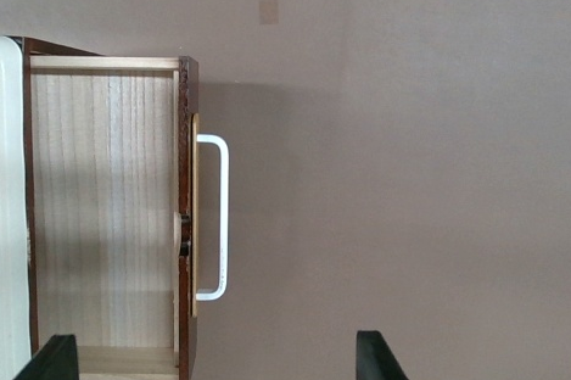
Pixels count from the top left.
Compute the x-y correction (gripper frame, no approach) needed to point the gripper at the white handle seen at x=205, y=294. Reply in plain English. Go 3.1cm left and 13.2cm down.
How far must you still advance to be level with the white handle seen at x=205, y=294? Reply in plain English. 30.6cm in the pointing direction.
